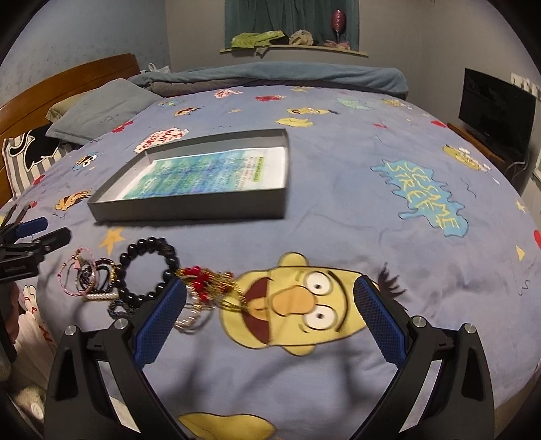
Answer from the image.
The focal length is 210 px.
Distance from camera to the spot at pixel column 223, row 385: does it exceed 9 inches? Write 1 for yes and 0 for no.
0
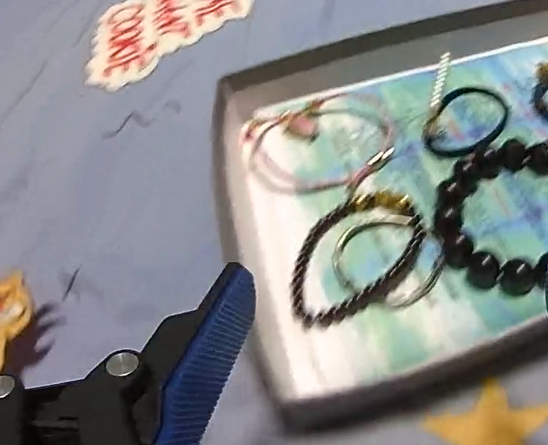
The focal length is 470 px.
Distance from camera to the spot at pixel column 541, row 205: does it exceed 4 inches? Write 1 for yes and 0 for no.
1
